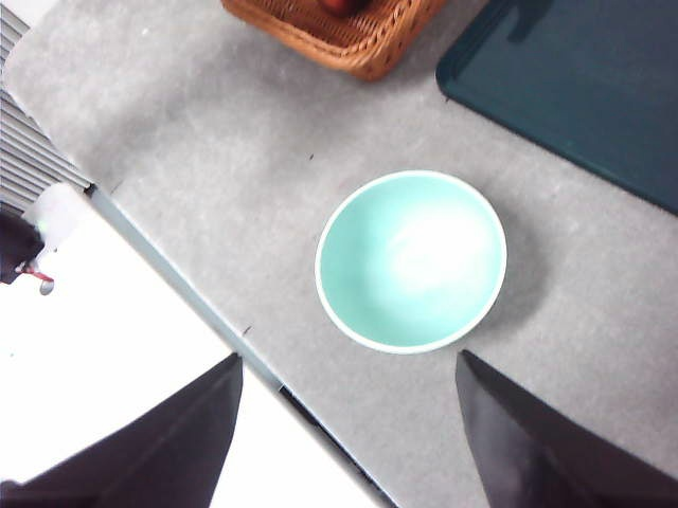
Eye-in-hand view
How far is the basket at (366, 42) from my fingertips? 30.0cm
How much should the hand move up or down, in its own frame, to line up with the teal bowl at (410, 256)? 6.0cm down
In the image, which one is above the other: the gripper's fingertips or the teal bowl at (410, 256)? The teal bowl at (410, 256)
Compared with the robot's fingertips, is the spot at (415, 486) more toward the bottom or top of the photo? Bottom
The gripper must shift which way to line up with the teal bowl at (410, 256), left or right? Right
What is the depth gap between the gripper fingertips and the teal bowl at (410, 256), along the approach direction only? 22.7cm
